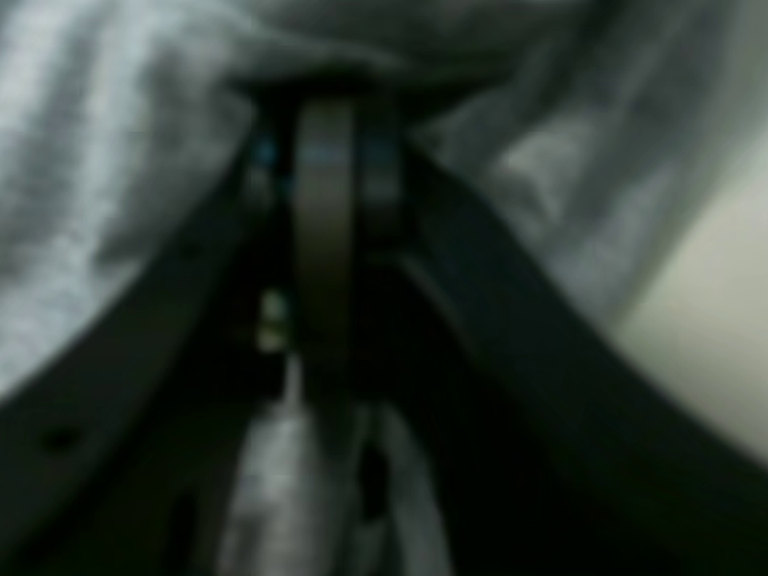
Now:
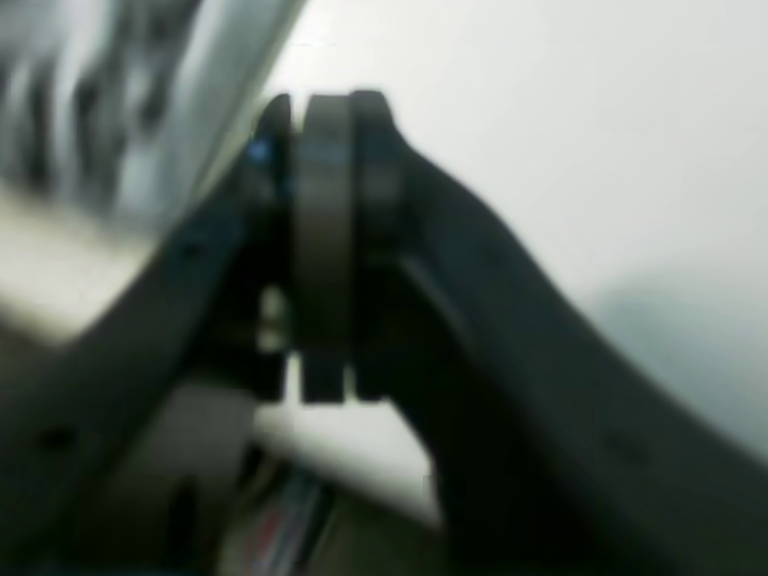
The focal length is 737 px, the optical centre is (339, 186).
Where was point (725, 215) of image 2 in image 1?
out of view
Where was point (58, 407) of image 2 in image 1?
on the gripper
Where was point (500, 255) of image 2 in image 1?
on the gripper
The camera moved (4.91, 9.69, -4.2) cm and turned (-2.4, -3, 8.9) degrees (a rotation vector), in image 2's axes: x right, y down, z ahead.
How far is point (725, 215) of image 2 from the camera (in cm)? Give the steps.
Match in image 1: out of view, so can't triangulate
Depth: about 15.4 cm
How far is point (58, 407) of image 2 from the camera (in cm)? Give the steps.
Match in image 1: it moves with the camera, so can't triangulate
Depth: about 6.2 cm
